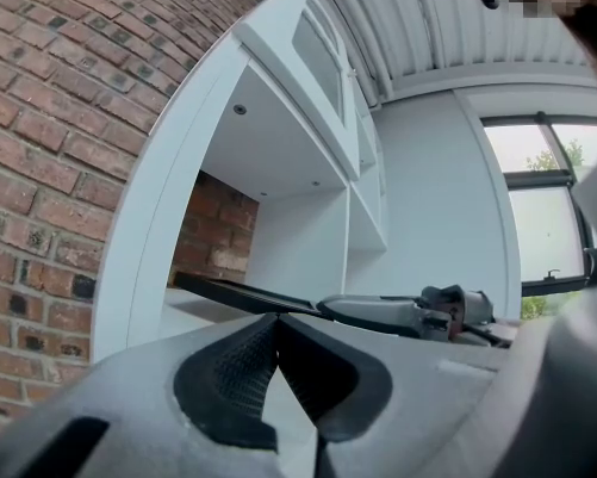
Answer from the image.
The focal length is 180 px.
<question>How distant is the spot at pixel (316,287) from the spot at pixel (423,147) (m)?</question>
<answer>I get 1.460m.</answer>
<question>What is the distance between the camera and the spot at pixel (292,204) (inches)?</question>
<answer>Its depth is about 14.9in.</answer>
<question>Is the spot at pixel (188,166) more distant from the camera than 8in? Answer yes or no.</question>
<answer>No</answer>
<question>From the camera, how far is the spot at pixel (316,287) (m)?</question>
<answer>Roughly 0.304m from the viewpoint.</answer>
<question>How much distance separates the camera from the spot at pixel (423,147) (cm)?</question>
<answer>Maybe 113.9cm.</answer>
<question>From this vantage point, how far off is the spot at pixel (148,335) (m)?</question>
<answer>It's about 0.066m away.</answer>
